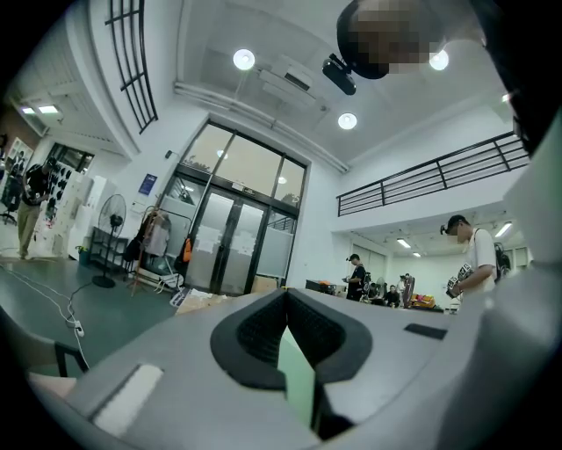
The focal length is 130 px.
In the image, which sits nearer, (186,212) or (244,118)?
(186,212)

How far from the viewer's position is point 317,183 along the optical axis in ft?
12.688

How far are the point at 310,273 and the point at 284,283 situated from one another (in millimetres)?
732

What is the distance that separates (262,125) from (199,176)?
86.35 inches

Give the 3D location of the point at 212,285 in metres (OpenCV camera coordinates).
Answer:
(-1.495, 1.304, 2.470)

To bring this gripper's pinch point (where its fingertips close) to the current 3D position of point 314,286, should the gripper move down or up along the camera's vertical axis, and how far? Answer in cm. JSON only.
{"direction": "down", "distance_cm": 129.9}

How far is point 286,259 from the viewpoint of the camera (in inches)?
133.41

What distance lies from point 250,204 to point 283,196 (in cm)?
97.7

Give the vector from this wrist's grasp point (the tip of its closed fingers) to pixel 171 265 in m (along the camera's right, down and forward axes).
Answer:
(-2.218, 0.788, 2.014)

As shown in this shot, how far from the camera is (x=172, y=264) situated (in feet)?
7.025

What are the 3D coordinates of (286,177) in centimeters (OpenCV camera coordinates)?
(11.9, -135.0, 378.2)

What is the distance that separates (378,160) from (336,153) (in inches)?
60.43

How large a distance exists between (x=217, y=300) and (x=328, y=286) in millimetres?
2304

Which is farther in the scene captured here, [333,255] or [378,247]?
[378,247]

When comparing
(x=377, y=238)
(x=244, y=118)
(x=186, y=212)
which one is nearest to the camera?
(x=186, y=212)

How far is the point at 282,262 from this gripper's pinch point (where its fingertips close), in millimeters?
3347

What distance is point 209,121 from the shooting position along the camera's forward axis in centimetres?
290.0

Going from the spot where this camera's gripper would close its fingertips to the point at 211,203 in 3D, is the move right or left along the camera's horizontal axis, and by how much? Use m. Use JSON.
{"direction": "left", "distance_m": 1.592}

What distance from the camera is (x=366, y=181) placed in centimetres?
329.3

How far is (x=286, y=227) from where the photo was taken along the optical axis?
3.557m

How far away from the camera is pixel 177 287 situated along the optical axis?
1.886 metres

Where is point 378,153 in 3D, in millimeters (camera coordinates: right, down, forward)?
(2842, -2082, 3141)

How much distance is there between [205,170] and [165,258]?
83.67 inches

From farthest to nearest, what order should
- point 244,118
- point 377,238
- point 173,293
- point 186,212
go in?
point 377,238, point 244,118, point 186,212, point 173,293

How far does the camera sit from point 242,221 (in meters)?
2.981

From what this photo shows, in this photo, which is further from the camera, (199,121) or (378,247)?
(378,247)

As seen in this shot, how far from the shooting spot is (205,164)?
109.36 inches
